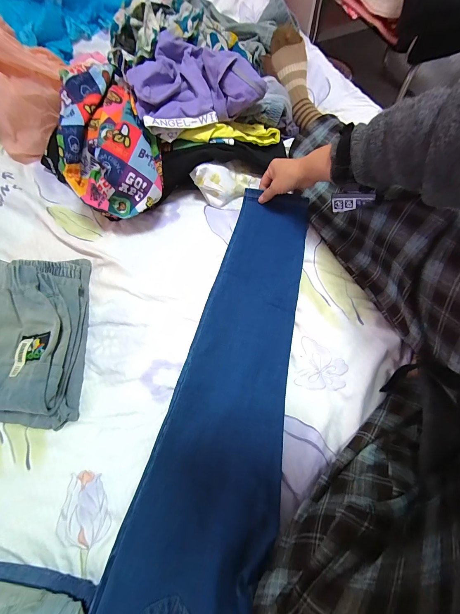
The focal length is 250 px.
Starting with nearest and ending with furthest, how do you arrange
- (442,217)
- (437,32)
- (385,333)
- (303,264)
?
(442,217) → (385,333) → (303,264) → (437,32)

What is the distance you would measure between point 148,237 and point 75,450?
0.400 metres

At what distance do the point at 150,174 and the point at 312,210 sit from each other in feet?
1.048

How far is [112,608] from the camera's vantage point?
29.9cm

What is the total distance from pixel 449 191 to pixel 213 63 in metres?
0.418

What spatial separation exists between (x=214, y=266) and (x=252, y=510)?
0.395 metres

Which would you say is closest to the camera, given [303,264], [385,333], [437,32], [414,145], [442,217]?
[414,145]

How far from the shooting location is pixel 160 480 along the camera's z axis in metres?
0.358

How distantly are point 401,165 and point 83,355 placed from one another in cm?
55.4

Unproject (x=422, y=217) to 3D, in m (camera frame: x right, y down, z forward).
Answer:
(0.289, -0.134, 0.380)

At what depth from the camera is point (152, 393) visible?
424mm

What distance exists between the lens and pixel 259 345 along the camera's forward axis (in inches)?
17.36

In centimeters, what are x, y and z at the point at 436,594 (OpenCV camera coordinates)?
(18.7, 26.1, 22.9)

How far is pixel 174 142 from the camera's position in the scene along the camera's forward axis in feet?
1.582

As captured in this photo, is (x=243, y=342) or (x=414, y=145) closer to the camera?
(x=414, y=145)

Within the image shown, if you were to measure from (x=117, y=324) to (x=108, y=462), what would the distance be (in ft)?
0.725

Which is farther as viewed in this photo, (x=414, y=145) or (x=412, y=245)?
(x=412, y=245)

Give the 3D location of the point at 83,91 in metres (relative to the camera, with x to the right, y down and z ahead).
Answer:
(-0.278, -0.407, 0.479)

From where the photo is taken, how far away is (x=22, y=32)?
0.563 m

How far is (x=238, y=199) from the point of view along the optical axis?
53.8 cm

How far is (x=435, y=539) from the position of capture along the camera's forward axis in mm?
259

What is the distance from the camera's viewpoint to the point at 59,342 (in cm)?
41.5

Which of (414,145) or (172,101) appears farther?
(172,101)
